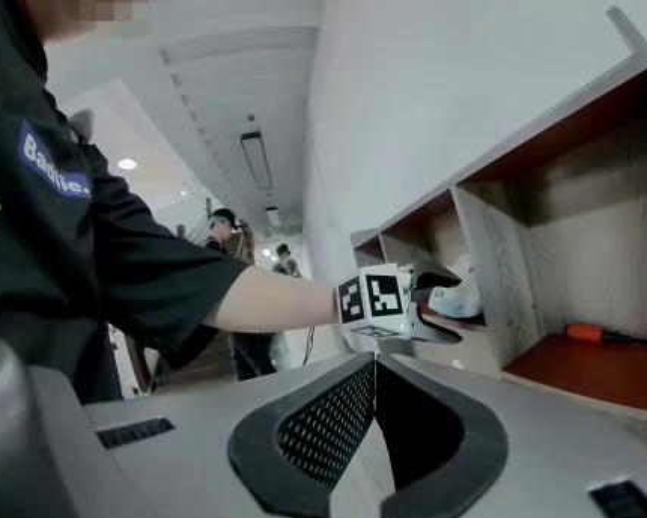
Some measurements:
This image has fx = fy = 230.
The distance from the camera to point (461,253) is 44.0 cm.
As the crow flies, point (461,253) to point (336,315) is 31.5 cm.
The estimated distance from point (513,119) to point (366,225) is 82.5 cm.
